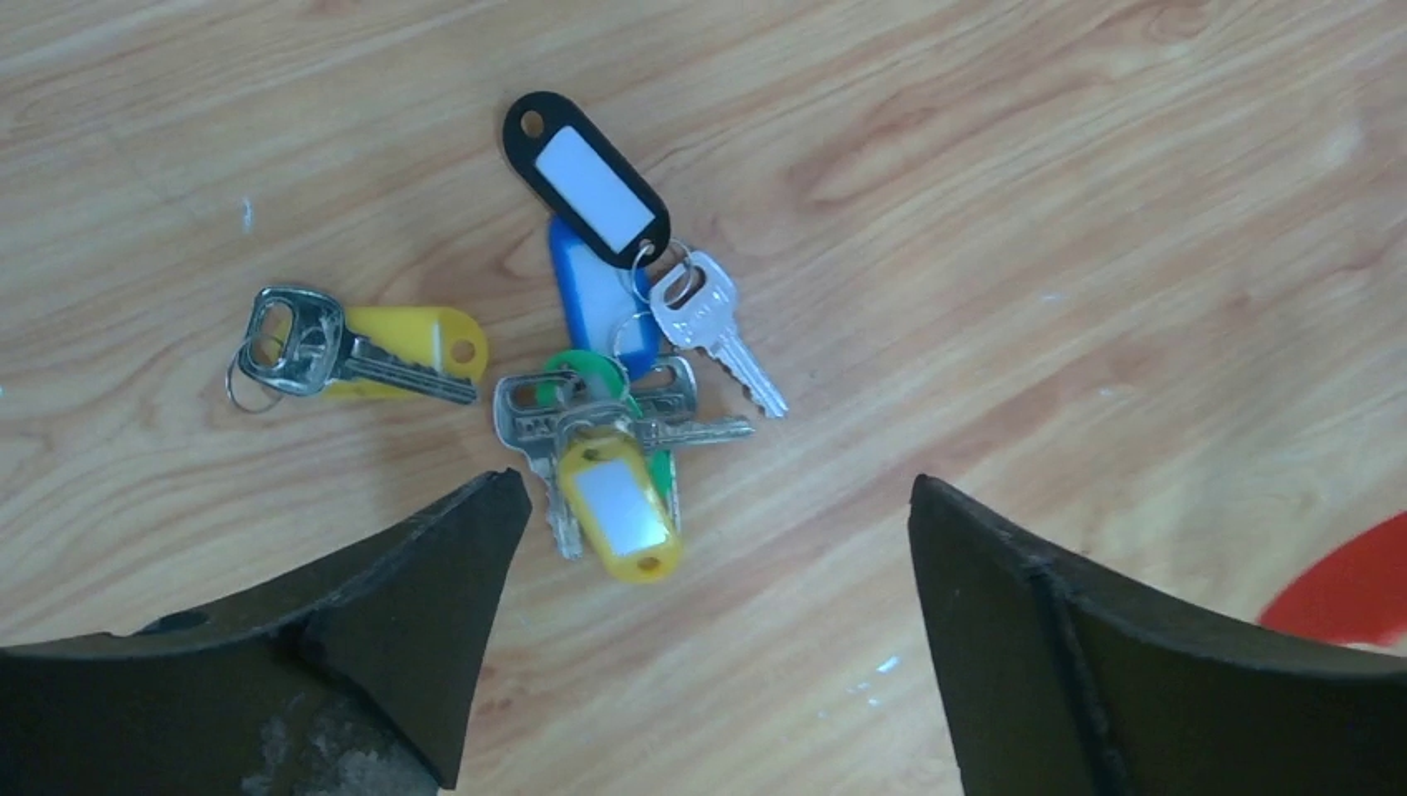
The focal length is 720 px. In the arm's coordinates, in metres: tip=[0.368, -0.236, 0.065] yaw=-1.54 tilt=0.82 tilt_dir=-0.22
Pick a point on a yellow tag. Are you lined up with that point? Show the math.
Yellow tag: at (618, 506)
Spot straight below the gripper: (667, 452)
Error right in the picture ≈ -0.014 m
Error up in the picture ≈ -0.011 m
Picture right, in the arm's axes = (cos(yaw), sin(yaw)) = (cos(-1.54), sin(-1.54)) = (0.031, -1.000)
Picture up, in the arm's axes = (-sin(yaw), cos(yaw)) = (1.000, 0.031)
Move = error right · picture right + error up · picture up = -0.014 · (0.031, -1.000) + (-0.011) · (1.000, 0.031) = (-0.011, 0.014) m
New position = tip + move = (0.368, -0.236) + (-0.011, 0.014) = (0.357, -0.222) m
Length of the move = √((-0.011)² + 0.014²) = 0.018 m
Lined up (within 0.02 m)? 0.018 < 0.02, so yes
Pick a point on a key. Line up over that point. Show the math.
Key: at (701, 324)
Spot straight below the gripper: (667, 452)
Error right in the picture ≈ 0.009 m
Error up in the picture ≈ 0.035 m
Picture right, in the arm's axes = (cos(yaw), sin(yaw)) = (cos(-1.54), sin(-1.54)) = (0.031, -1.000)
Picture up, in the arm's axes = (-sin(yaw), cos(yaw)) = (1.000, 0.031)
Move = error right · picture right + error up · picture up = 0.009 · (0.031, -1.000) + 0.035 · (1.000, 0.031) = (0.035, -0.008) m
New position = tip + move = (0.368, -0.236) + (0.035, -0.008) = (0.403, -0.244) m
Length of the move = √(0.035² + (-0.008)²) = 0.036 m
Already lined up (within 0.02 m)? 0.036 ≥ 0.02, so no
